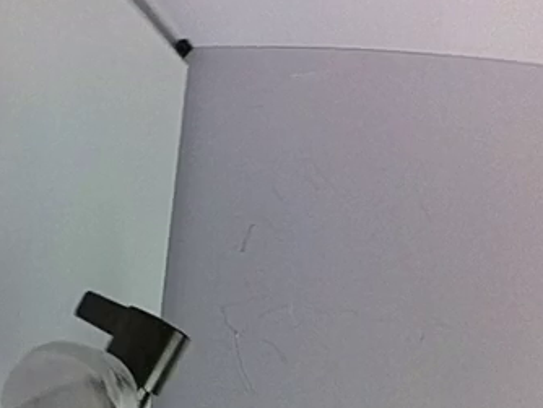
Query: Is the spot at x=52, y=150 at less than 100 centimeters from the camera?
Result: yes
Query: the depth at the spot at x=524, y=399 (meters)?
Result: 0.71 meters
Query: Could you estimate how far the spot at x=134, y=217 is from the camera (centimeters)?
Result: 67 centimeters
